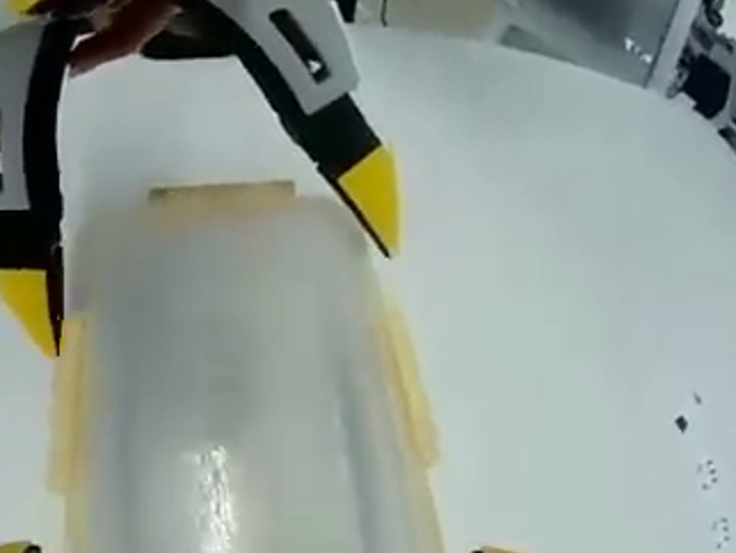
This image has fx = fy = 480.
(1) How much distance separates the camera from the point at <291, 92> (cm)?
Solution: 14.0 centimeters.
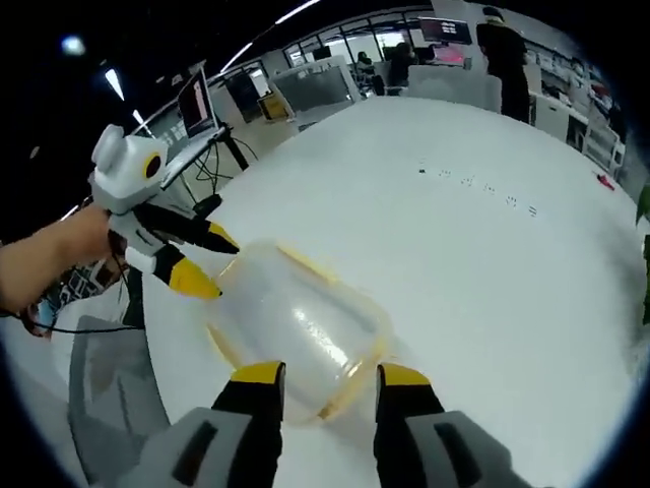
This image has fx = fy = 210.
(2) How much distance separates the camera from the point at <232, 88> (cm)?
Solution: 346.4 centimeters.
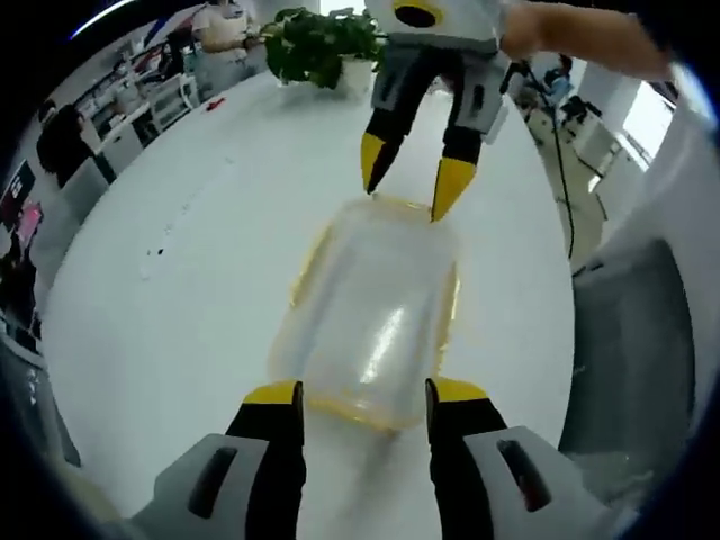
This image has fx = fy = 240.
(3) How much distance separates the camera from the point at <280, 218> (cm)?
Solution: 28.8 centimeters.
